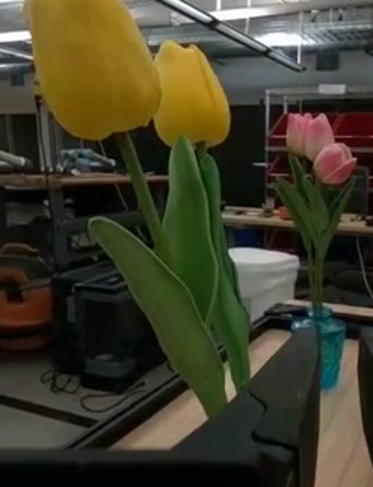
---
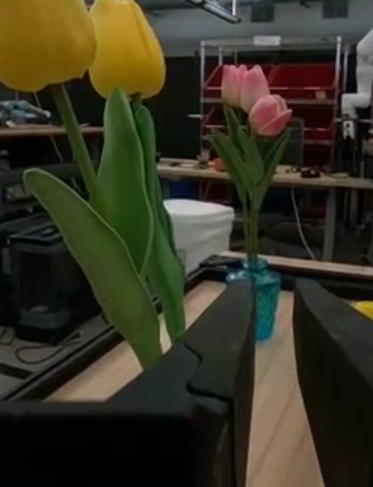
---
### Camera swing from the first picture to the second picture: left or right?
right

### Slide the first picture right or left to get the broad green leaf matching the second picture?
left

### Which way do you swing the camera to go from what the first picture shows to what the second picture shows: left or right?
right

